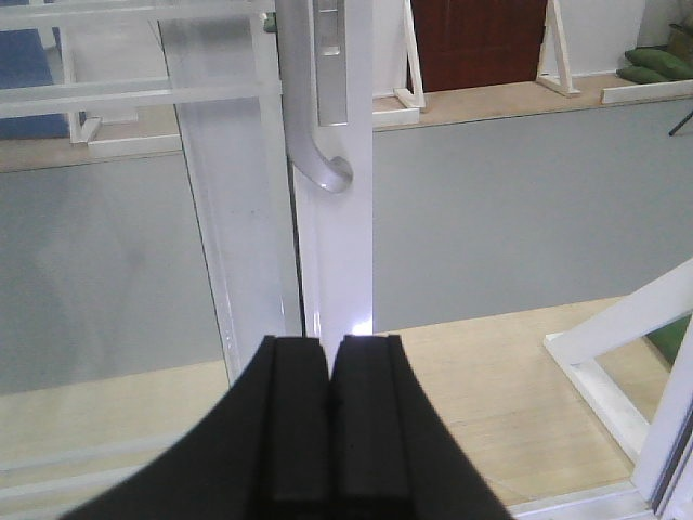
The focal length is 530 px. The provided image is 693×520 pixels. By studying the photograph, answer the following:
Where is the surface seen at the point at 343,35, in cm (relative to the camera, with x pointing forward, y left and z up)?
(44.0, -0.9, 16.6)

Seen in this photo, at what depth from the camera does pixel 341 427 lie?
0.084 m

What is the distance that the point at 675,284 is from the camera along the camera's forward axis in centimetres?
89.8

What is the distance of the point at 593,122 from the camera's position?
2.773 metres

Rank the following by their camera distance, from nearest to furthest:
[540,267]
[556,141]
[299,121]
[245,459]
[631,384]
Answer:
[245,459], [299,121], [631,384], [540,267], [556,141]

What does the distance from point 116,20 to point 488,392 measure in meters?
1.086

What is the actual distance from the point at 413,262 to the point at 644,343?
690 mm

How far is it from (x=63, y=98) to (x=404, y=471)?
46.1 centimetres

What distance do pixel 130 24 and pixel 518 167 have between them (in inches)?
85.81

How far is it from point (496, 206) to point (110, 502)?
211.0 centimetres

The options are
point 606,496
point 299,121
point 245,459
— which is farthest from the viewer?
point 606,496

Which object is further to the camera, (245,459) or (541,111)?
(541,111)

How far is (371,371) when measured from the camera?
0.097m

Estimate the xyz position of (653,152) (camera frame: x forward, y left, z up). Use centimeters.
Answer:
(242.5, -145.3, 38.1)

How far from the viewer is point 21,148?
18.23 inches

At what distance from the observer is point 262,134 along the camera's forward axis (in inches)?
18.84

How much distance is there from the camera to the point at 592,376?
119.2 cm

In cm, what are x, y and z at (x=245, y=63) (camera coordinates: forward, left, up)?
(44.5, 7.3, 14.4)

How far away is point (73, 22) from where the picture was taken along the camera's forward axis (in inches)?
16.39

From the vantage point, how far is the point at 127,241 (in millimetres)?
530

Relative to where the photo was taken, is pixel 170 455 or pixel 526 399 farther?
pixel 526 399

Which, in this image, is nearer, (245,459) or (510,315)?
(245,459)

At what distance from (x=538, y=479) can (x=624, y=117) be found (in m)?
2.374
